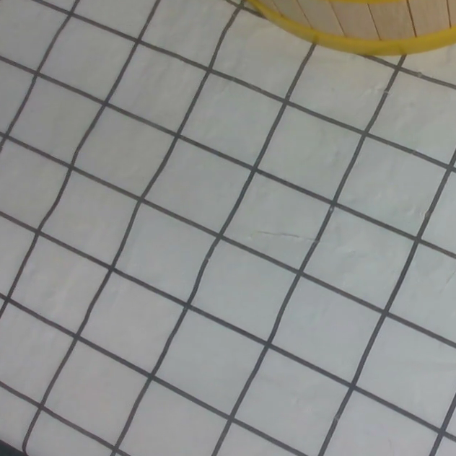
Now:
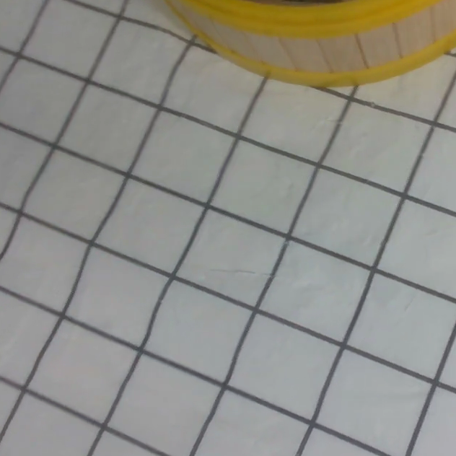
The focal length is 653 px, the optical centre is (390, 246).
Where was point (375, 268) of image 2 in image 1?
[419, 239]
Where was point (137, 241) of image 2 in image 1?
[185, 201]
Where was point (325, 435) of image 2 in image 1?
[365, 398]
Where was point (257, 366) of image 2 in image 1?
[300, 327]
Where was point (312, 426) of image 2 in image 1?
[352, 388]
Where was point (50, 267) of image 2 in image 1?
[100, 223]
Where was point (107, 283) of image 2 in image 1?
[156, 239]
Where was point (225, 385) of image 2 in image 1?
[268, 344]
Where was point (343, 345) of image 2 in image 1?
[385, 312]
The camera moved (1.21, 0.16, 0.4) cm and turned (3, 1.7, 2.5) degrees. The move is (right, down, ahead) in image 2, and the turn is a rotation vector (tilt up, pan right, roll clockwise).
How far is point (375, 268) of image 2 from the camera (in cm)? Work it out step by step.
Same point in image 1: (419, 239)
Lens distortion: small
Corrected for the turn = (419, 239) rotated by (-3, -1.7, -2.5) degrees = (400, 272)
Parallax in x = 400 - 375 = 25 px
Pixels from centre = 400 - 390 = 10 px
Depth = (focal length * move right - pixels from centre * move ahead) / parallax = (653 * 1.21 - 10 * 0.4) / 25 = (790.13 - 4) / 25 = 786.13 / 25 = 31.4 cm
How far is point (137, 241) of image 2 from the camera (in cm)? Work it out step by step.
Same point in image 1: (185, 201)
Lens distortion: small
Corrected for the turn = (185, 201) rotated by (-3, -1.7, -2.5) degrees = (163, 244)
Parallax in x = 163 - 137 = 26 px
Pixels from centre = 163 - 390 = -227 px
Depth = (focal length * move right - pixels from centre * move ahead) / parallax = (653 * 1.21 - (-227) * 0.4) / 26 = (790.13 - (-90.8)) / 26 = 880.93 / 26 = 33.9 cm
